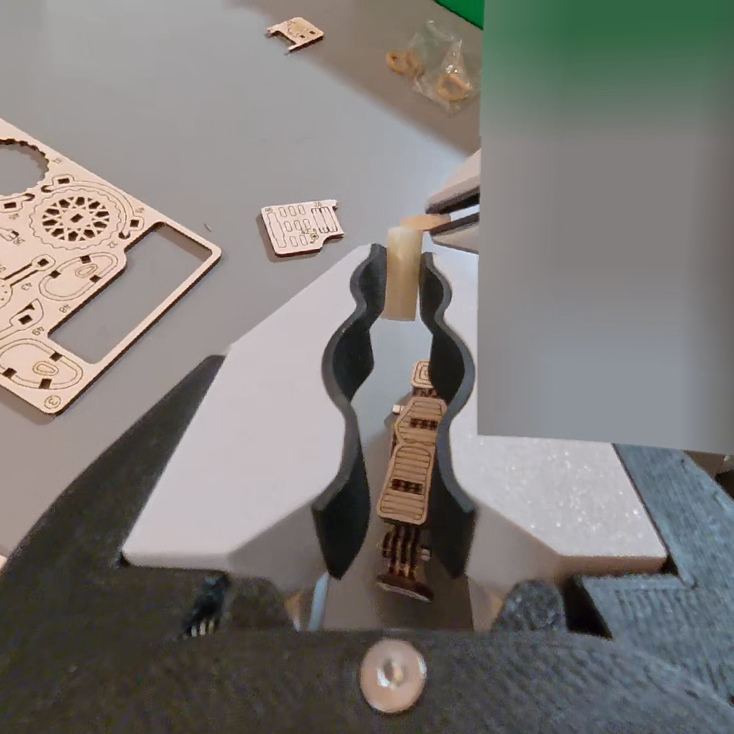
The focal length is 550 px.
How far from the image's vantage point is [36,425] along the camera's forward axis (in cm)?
19.3

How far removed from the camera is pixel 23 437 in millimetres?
191

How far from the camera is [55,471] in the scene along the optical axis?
0.188 metres

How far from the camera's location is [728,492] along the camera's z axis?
0.790 feet

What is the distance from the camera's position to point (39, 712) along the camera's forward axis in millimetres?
58

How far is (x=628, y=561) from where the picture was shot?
6.5cm

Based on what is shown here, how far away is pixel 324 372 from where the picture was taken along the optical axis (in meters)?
0.092

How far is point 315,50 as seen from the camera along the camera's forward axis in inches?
12.52

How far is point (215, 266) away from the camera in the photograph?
0.771 feet
